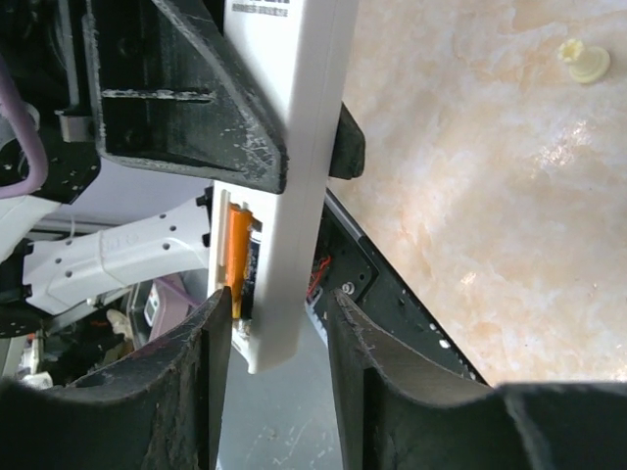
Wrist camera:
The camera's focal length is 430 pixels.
Say whether the spot at pixel 460,323 sits closer to the lens than the spot at pixel 273,379 does. yes
Say whether the spot at pixel 571,227 sits closer to the lens than the spot at pixel 427,240 does. yes
What's the distance between the spot at pixel 460,323 and the spot at pixel 514,38? 240 mm
I'd like the distance from the camera to the spot at pixel 514,38. 352 mm
Is the separation between the spot at pixel 526,379 and the camera under 190 mm? no
Length of the straight line joining the spot at pixel 571,227 and the spot at pixel 273,379? 407 mm
How far apart are the spot at pixel 427,240 and the spot at pixel 527,64 in real space, point to point? 166 mm
What's the distance to the spot at pixel 527,64 from the camera position? 343 mm
